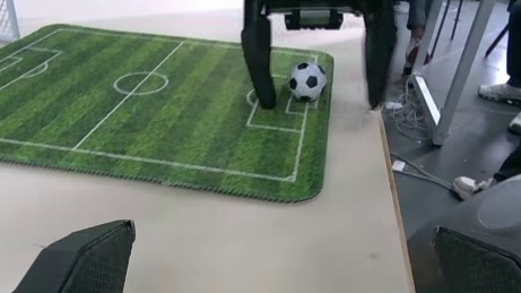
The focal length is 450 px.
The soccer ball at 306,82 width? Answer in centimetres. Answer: 2.2
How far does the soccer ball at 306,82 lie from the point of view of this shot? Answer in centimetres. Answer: 26.4
